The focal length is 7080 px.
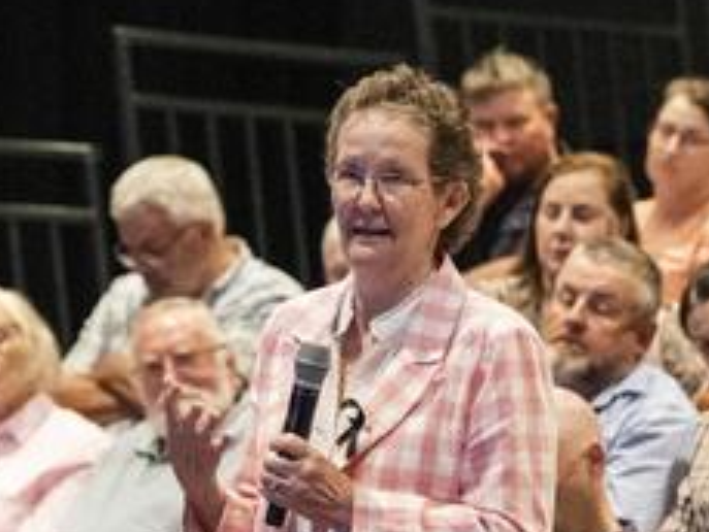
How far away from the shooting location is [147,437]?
13071 mm

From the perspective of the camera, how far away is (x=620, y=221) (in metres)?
13.8

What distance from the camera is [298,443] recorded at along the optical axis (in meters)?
7.78

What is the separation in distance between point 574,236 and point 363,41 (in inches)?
223

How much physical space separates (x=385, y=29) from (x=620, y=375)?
271 inches

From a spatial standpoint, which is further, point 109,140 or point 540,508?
point 109,140

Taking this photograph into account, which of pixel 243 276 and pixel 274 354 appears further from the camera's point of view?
pixel 243 276

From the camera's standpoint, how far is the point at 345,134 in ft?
26.4

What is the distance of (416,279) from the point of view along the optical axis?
26.6 feet

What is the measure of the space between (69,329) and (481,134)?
10.1ft

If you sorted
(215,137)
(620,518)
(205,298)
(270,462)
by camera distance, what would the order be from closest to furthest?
(270,462), (620,518), (205,298), (215,137)

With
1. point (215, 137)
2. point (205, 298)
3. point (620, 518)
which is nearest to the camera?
point (620, 518)

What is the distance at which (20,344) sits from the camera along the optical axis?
14019mm

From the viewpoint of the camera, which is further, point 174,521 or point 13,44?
point 13,44

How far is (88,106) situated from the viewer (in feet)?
61.1

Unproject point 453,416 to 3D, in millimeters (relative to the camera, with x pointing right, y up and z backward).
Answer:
(113, -171, -8070)

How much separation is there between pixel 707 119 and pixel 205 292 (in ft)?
3.59

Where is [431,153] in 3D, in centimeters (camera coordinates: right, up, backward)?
(9, 13, -803)

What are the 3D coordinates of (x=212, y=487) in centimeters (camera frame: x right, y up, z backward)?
(-18, -27, -872)

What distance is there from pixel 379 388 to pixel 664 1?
1074cm

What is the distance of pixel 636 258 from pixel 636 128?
19.7 feet

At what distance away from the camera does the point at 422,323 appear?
8072mm
